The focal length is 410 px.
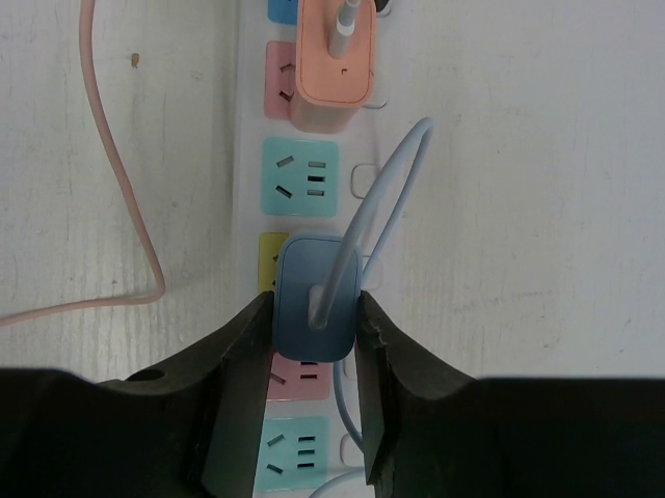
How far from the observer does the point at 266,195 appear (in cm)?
17.8

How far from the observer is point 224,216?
0.666ft

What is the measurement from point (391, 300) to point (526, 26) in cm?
17.4

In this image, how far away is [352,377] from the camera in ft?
0.621

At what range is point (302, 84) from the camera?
137mm

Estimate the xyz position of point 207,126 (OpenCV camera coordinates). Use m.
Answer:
(-0.062, -0.064, 0.199)

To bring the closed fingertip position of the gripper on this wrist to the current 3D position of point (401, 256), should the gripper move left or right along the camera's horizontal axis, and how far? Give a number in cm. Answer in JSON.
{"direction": "right", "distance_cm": 4.4}

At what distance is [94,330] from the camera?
19.4 cm

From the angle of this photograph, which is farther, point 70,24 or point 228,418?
point 70,24

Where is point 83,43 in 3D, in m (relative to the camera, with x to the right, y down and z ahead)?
(-0.116, -0.099, 0.188)

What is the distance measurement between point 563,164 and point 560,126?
0.074ft

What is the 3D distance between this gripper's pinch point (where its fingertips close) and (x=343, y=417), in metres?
0.068

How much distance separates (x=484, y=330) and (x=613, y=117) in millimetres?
151

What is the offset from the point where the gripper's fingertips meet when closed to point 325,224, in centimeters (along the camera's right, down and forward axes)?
(0.3, -3.0, 3.2)

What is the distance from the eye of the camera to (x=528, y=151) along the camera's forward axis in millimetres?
233

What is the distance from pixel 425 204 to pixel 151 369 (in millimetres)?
175

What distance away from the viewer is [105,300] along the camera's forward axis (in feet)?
0.636

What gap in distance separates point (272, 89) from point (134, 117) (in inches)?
2.76

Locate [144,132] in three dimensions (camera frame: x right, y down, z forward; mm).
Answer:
(-90, -59, 194)

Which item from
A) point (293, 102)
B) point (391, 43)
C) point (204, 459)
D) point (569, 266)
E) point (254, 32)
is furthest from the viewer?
point (569, 266)

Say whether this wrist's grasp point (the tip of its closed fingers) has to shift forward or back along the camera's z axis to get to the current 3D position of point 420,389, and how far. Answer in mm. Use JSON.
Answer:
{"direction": "back", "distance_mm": 86}

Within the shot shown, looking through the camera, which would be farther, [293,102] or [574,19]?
[574,19]

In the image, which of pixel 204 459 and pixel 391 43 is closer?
pixel 204 459

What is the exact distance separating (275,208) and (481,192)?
121mm

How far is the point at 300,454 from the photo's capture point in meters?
0.185

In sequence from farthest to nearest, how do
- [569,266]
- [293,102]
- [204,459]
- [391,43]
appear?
[569,266]
[391,43]
[293,102]
[204,459]

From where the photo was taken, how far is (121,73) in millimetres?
191
